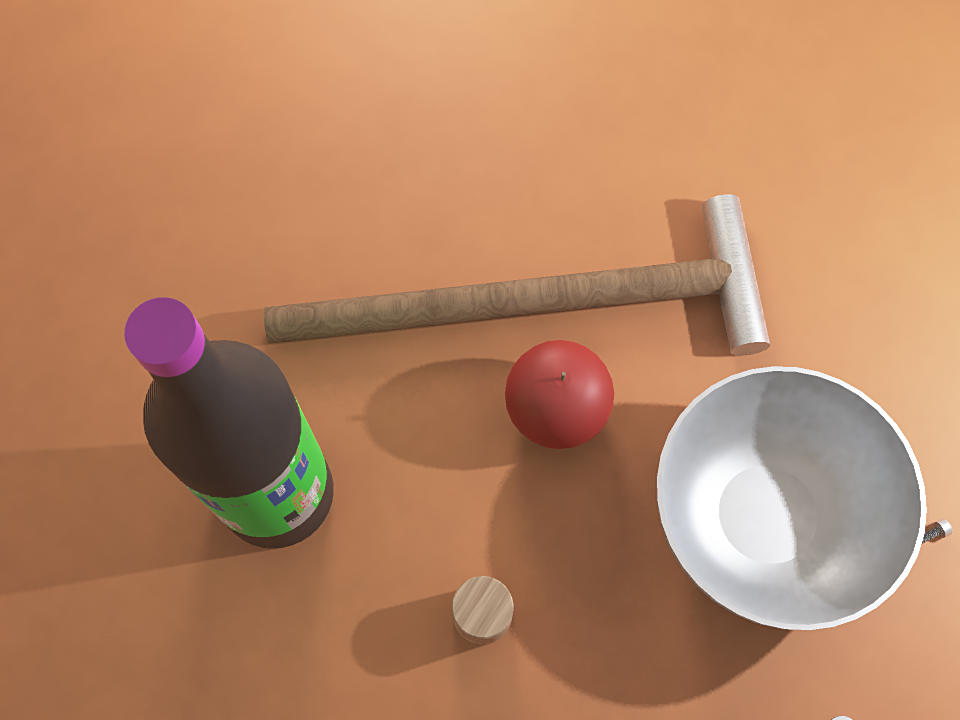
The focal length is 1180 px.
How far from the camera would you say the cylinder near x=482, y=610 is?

Along the camera's viewing axis, the cylinder near x=482, y=610 is 72.1 cm out.

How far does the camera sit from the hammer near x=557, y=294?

The camera sees the hammer near x=557, y=294 at a depth of 80.1 cm.

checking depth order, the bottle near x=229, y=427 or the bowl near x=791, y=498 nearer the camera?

Between the bowl near x=791, y=498 and the bottle near x=229, y=427, the nearer to the camera turns out to be the bottle.

